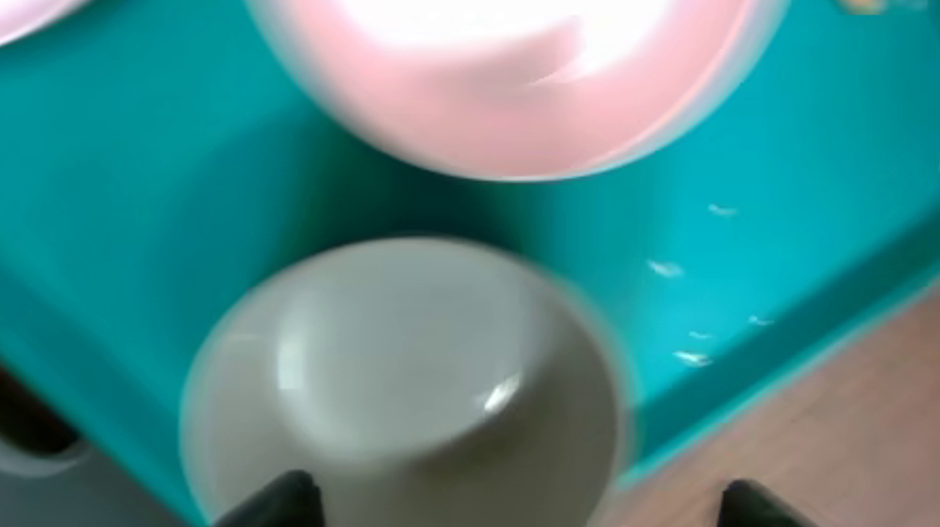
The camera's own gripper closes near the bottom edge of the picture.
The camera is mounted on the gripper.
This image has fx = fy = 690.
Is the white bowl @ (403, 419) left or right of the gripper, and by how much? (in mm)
left by 40 mm
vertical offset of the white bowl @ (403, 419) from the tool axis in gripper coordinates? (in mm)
down by 81 mm
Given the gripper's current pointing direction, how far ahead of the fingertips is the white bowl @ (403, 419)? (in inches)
approximately 4.7 in
